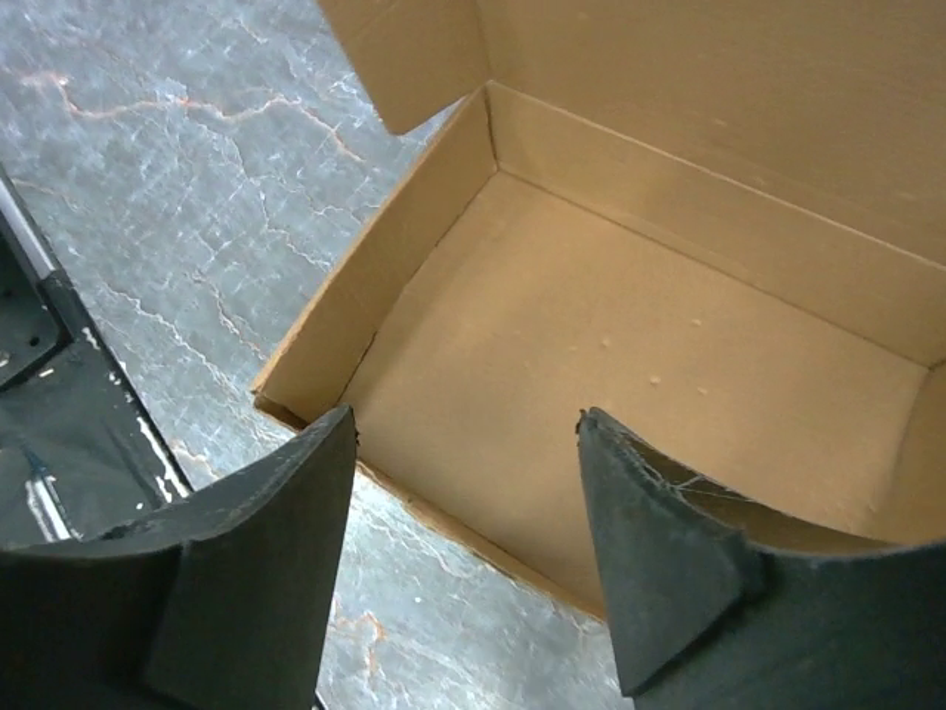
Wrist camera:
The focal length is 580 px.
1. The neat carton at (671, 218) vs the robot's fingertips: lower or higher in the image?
Higher.
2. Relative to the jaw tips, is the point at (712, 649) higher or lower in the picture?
Lower.
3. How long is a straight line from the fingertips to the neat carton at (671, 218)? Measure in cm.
About 18 cm.
